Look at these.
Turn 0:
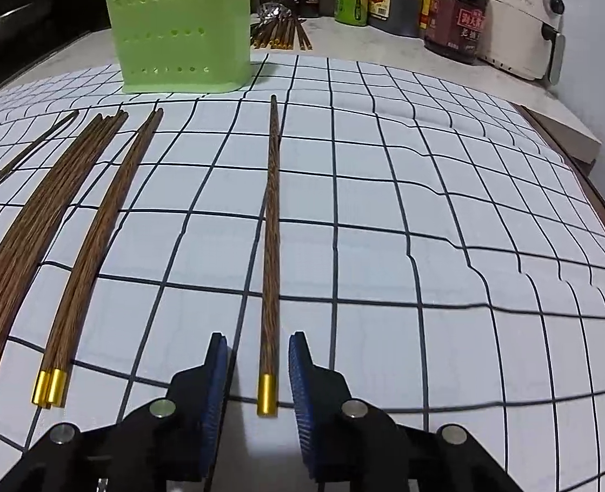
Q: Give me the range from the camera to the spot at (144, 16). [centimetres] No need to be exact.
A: 24 centimeters
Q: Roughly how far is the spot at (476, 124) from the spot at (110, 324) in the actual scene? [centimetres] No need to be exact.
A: 35 centimeters
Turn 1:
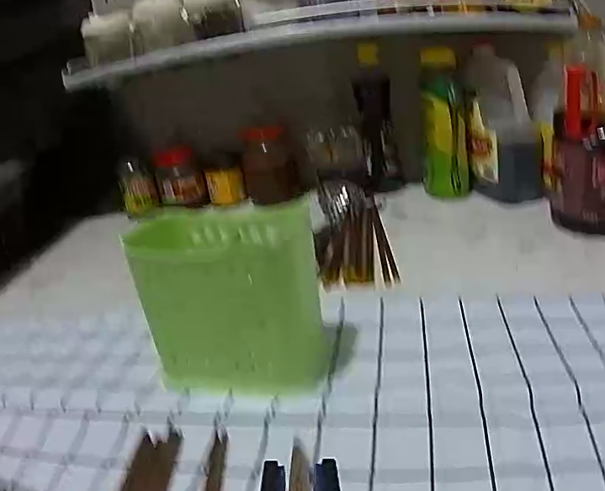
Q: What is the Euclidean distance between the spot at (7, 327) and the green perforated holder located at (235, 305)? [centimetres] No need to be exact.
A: 41 centimeters
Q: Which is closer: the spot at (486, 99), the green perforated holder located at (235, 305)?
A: the green perforated holder located at (235, 305)
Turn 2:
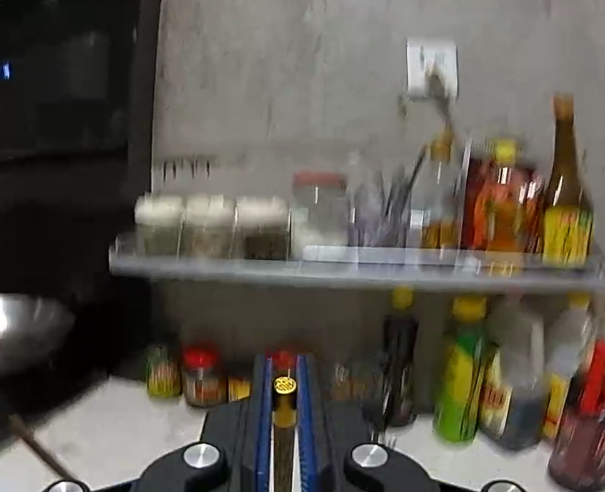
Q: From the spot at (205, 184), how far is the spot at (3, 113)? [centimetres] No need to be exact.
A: 52 centimeters
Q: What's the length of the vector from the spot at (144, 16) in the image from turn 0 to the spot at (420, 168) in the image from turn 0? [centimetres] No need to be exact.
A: 28 centimeters
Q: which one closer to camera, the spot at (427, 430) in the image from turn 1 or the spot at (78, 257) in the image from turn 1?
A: the spot at (427, 430) in the image from turn 1
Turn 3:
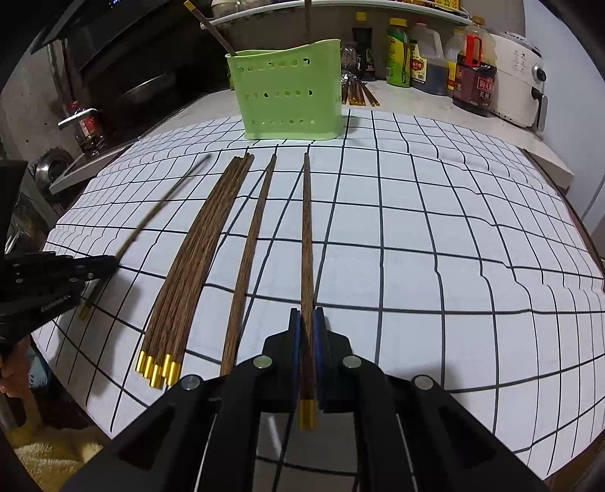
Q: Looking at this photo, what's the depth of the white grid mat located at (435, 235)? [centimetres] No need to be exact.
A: 16 centimeters
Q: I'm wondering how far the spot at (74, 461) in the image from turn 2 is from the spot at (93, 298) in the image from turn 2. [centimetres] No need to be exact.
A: 37 centimeters
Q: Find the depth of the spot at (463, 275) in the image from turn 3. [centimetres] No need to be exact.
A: 13 centimeters
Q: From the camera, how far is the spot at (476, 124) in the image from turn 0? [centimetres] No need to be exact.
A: 30 centimeters
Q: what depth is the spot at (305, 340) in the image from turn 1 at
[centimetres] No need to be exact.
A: 40 centimeters
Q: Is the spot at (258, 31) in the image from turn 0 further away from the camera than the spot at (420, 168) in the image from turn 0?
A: yes
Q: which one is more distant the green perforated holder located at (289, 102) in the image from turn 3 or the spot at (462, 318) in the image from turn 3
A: the green perforated holder located at (289, 102) in the image from turn 3
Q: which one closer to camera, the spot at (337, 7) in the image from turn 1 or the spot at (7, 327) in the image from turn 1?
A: the spot at (7, 327) in the image from turn 1
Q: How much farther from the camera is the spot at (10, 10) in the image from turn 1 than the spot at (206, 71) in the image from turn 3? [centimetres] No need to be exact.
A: 20 centimeters
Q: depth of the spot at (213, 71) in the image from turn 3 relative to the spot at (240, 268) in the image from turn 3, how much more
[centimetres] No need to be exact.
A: 46 centimeters
